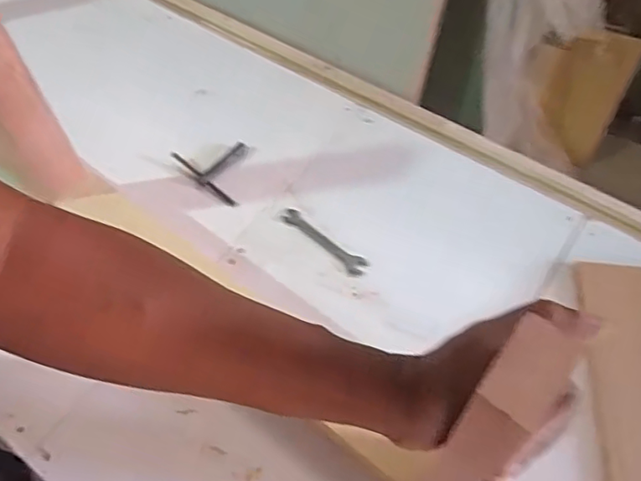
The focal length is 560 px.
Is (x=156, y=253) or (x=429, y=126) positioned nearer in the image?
(x=156, y=253)

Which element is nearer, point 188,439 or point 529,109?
point 188,439

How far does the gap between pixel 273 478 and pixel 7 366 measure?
287mm

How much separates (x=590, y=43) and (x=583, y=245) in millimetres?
1178

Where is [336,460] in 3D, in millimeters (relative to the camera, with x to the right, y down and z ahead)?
(14, 194, 495)

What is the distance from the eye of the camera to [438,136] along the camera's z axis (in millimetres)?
724

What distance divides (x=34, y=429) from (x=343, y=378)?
354 millimetres

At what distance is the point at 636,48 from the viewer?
1523 mm

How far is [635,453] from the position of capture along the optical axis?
19.39 inches

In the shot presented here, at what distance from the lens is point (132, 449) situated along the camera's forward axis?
508 mm

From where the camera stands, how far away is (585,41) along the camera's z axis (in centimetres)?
155.9

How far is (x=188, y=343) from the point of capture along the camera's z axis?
300 mm

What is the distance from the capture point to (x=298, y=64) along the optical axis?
80.9cm

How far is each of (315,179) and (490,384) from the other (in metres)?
0.465

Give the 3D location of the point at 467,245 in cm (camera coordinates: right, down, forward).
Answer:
(16.2, 0.5, 62.1)

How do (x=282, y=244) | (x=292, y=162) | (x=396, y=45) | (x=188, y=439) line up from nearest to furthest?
(x=188, y=439)
(x=282, y=244)
(x=292, y=162)
(x=396, y=45)

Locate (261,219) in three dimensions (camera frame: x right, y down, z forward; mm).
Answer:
(-69, -25, 646)

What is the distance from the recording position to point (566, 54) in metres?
1.620

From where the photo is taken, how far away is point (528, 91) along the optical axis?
177.0 cm

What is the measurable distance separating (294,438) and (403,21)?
1.592m

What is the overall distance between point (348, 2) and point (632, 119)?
104.8 centimetres

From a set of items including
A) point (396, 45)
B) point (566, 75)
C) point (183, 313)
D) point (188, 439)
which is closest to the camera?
point (183, 313)

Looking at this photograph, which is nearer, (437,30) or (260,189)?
(260,189)
